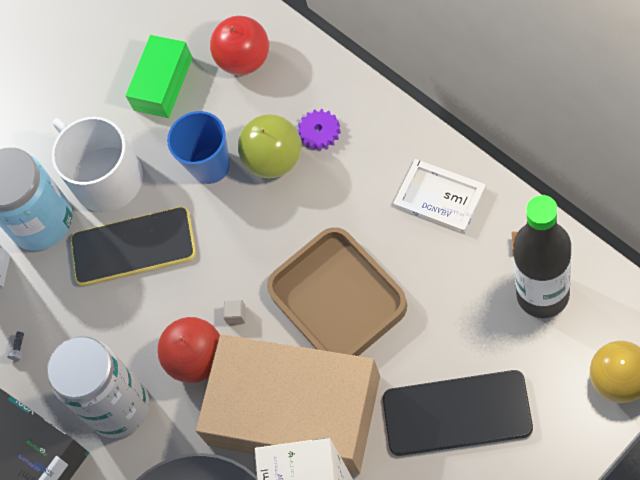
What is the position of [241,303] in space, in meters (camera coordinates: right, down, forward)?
(-0.090, 0.073, 1.592)

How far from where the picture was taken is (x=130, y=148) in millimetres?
1662

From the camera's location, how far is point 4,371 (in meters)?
1.627

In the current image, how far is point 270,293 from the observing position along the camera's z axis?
1594 mm

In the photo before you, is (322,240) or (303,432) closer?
(303,432)

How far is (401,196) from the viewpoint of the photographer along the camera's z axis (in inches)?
64.01

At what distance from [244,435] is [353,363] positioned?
0.140 metres

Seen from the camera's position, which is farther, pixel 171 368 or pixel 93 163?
pixel 93 163

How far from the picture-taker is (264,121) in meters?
1.628

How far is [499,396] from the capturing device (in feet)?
4.974

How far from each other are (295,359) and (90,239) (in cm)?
32.4

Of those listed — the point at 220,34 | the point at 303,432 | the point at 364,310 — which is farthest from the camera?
the point at 220,34

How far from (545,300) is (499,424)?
0.144 m

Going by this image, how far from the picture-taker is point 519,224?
63.04 inches

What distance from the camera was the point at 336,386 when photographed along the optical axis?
1491 millimetres

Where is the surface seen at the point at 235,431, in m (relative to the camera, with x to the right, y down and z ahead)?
(-0.091, 0.206, 1.488)

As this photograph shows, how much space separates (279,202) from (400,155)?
6.13 inches
